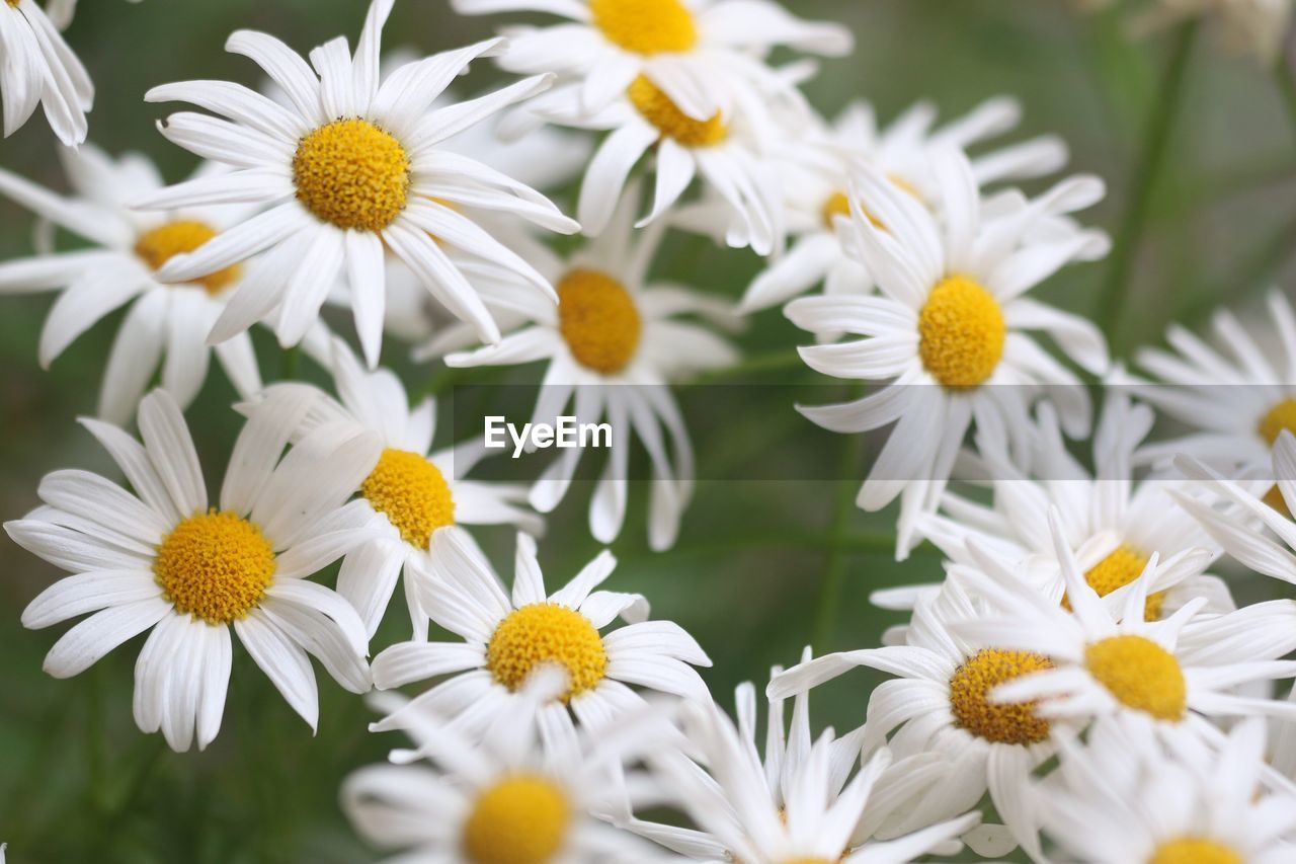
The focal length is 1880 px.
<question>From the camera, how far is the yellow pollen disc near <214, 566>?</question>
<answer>About 23.2 centimeters.</answer>
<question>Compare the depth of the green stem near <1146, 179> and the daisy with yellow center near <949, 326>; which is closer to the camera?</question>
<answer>The daisy with yellow center.</answer>
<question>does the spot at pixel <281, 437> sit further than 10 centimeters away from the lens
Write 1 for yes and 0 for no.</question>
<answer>1</answer>
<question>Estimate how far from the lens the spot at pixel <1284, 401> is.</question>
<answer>About 28.3 centimeters.</answer>
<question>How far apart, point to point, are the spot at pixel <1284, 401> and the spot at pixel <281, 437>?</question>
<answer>About 14.9 centimeters.</answer>
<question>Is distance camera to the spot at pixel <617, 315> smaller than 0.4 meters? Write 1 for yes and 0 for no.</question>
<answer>1</answer>
